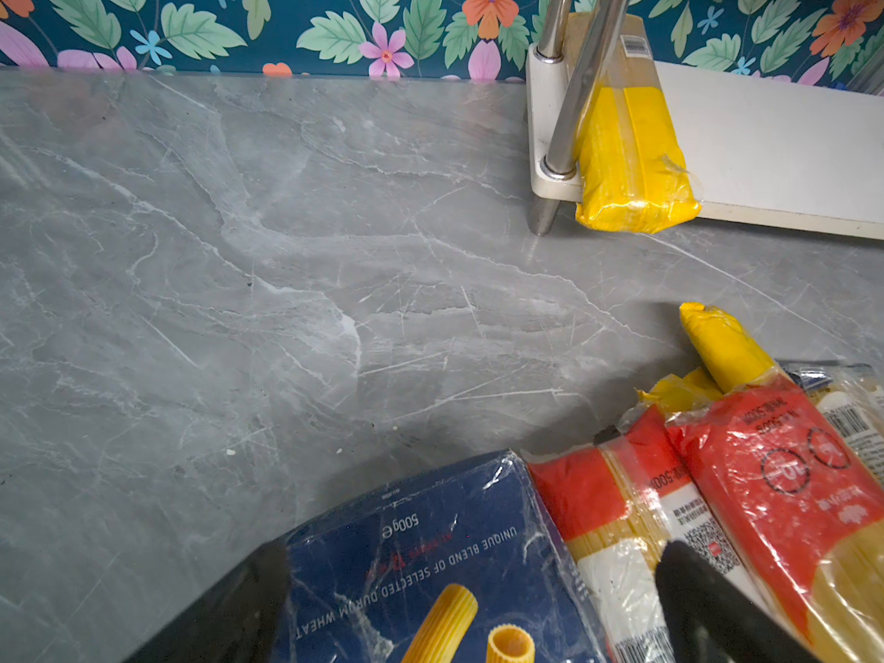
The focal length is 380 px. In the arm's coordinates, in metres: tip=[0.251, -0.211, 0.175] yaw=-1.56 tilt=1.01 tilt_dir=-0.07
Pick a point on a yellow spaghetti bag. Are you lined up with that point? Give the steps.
Yellow spaghetti bag: pixel (872, 600)
Going straight down, the gripper lands at: (452, 572)
Offset right in the picture ≈ 0.195 m
Offset up in the picture ≈ -0.011 m
Picture right, in the arm's axes = (cos(yaw), sin(yaw)) = (cos(-1.56), sin(-1.56)) = (0.011, -1.000)
Picture up, in the arm's axes = (-sin(yaw), cos(yaw)) = (1.000, 0.011)
Move = offset right * picture right + offset up * picture up = 0.195 * (0.011, -1.000) + (-0.011) * (1.000, 0.011) = (-0.009, -0.195) m
Target = tip + move = (0.251, -0.211) + (-0.009, -0.195) = (0.242, -0.406) m
Distance to move = sqrt((-0.009)^2 + (-0.195)^2) = 0.195 m
Lined up (within 0.02 m)? 0.195 >= 0.02, so no
